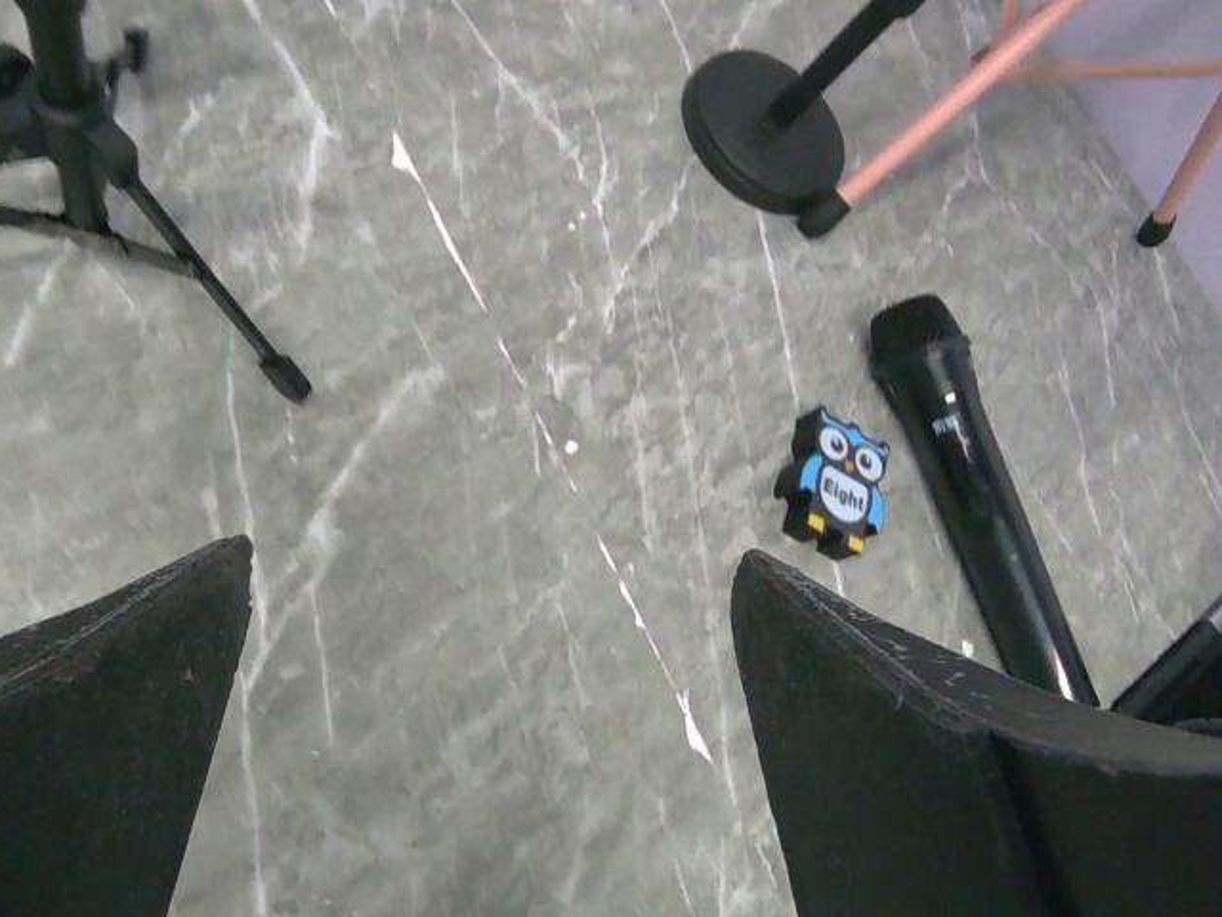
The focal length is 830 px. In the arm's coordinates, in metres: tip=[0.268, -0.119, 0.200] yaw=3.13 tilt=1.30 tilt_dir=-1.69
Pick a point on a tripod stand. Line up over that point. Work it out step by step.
Tripod stand: at (50, 96)
Going straight down, the gripper lands at: (328, 687)
Gap right in the image ~ -0.114 m
Gap up in the image ~ 0.155 m
Image right, in the arm's axes = (cos(yaw), sin(yaw)) = (cos(3.13), sin(3.13)) = (-1.000, 0.012)
Image up, in the arm's axes = (-sin(yaw), cos(yaw)) = (-0.012, -1.000)
Move = gap right * image right + gap up * image up = -0.114 * (-1.000, 0.012) + 0.155 * (-0.012, -1.000) = (0.112, -0.156) m
Goal = tip + move = (0.268, -0.119) + (0.112, -0.156) = (0.380, -0.275) m
Length of the move = sqrt(0.112**2 + (-0.156)**2) = 0.192 m
Lined up before the move (within 0.02 m)? 0.192 >= 0.02, so no
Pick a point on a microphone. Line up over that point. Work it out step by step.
Microphone: at (921, 363)
Going straight down, the gripper lands at: (328, 687)
Gap right in the image ~ 0.289 m
Gap up in the image ~ 0.178 m
Image right, in the arm's axes = (cos(yaw), sin(yaw)) = (cos(3.13), sin(3.13)) = (-1.000, 0.012)
Image up, in the arm's axes = (-sin(yaw), cos(yaw)) = (-0.012, -1.000)
Move = gap right * image right + gap up * image up = 0.289 * (-1.000, 0.012) + 0.178 * (-0.012, -1.000) = (-0.291, -0.175) m
Goal = tip + move = (0.268, -0.119) + (-0.291, -0.175) = (-0.023, -0.294) m
Length of the move = sqrt((-0.291)**2 + (-0.175)**2) = 0.340 m
Lined up before the move (within 0.02 m)? 0.340 >= 0.02, so no
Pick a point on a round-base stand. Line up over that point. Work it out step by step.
Round-base stand: at (776, 167)
Going straight down, the gripper lands at: (328, 687)
Gap right in the image ~ 0.224 m
Gap up in the image ~ 0.302 m
Image right, in the arm's axes = (cos(yaw), sin(yaw)) = (cos(3.13), sin(3.13)) = (-1.000, 0.012)
Image up, in the arm's axes = (-sin(yaw), cos(yaw)) = (-0.012, -1.000)
Move = gap right * image right + gap up * image up = 0.224 * (-1.000, 0.012) + 0.302 * (-0.012, -1.000) = (-0.228, -0.299) m
Goal = tip + move = (0.268, -0.119) + (-0.228, -0.299) = (0.040, -0.418) m
Length of the move = sqrt((-0.228)**2 + (-0.299)**2) = 0.376 m
Lined up before the move (within 0.02 m)? 0.376 >= 0.02, so no
